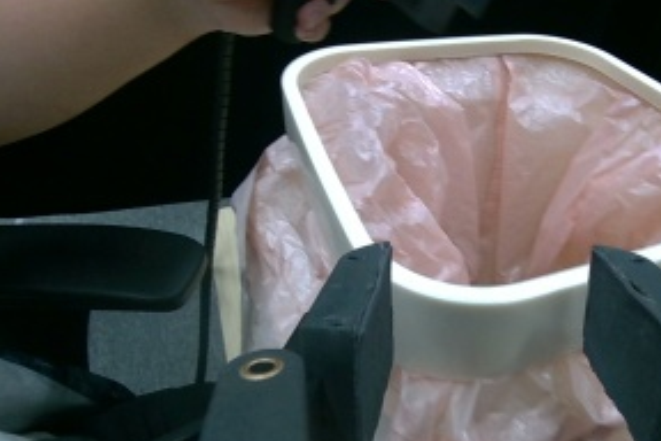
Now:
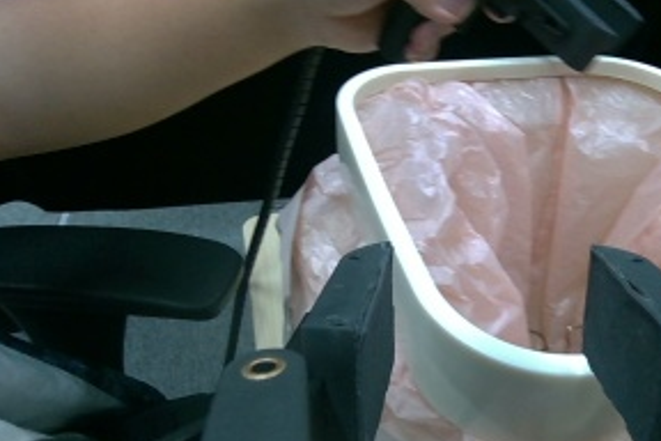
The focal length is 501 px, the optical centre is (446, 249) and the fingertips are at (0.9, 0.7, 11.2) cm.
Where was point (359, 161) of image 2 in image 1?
[303, 136]
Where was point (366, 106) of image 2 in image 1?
[311, 86]
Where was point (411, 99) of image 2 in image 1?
[354, 77]
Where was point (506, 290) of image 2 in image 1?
[445, 249]
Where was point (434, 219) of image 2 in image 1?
[371, 180]
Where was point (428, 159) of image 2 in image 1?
[364, 127]
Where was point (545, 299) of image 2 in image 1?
[495, 268]
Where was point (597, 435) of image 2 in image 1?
[525, 366]
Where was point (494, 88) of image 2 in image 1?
[436, 67]
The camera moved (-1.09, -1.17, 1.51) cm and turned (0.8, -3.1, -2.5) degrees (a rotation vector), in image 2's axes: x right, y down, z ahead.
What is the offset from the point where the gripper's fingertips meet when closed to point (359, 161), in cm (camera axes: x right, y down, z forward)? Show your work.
Same point in image 1: (303, 136)
Lens distortion: small
Without the rotation = (303, 136) rotated by (-0.8, 3.1, 2.5) degrees = (337, 139)
Disparity in x = 337 - 359 = -22 px
Pixels from centre = 337 - 446 = -109 px
Depth = (focal length × move right - pixels from centre × move ahead) / disparity = (501 × (-1.09) - (-109) × 1.51) / (-22) = (-546.09 - (-164.59)) / (-22) = -381.5 / (-22) = 17.3 cm
Right of the camera = (x - centre x) × depth / focal length = (359 - 446) × 17.3 / 501 = -3.0 cm
Down from the camera = (y - centre y) × depth / focal length = (161 - 249) × 17.3 / 501 = -3.0 cm
From the fingertips = (right, down, depth) - fingertips = (-3.0, -3.0, 17.3) - (0.9, 0.7, 11.2) = (-3.9, -3.7, 6.1) cm
Would the fingertips close on that exact spot? no
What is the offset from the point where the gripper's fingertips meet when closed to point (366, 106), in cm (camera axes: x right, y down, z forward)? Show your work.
Same point in image 1: (311, 86)
Lens distortion: small
Without the rotation = (311, 86) rotated by (-0.8, 3.1, 2.5) degrees = (347, 91)
Disparity in x = 347 - 366 = -19 px
Pixels from centre = 347 - 446 = -99 px
Depth = (focal length × move right - pixels from centre × move ahead) / disparity = (501 × (-1.09) - (-99) × 1.51) / (-19) = (-546.09 - (-149.49)) / (-19) = -396.6 / (-19) = 20.9 cm
Right of the camera = (x - centre x) × depth / focal length = (366 - 446) × 20.9 / 501 = -3.3 cm
Down from the camera = (y - centre y) × depth / focal length = (106 - 249) × 20.9 / 501 = -6.0 cm
From the fingertips = (right, down, depth) - fingertips = (-3.3, -6.0, 20.9) - (0.9, 0.7, 11.2) = (-4.2, -6.7, 9.7) cm
Would the fingertips close on that exact spot? no
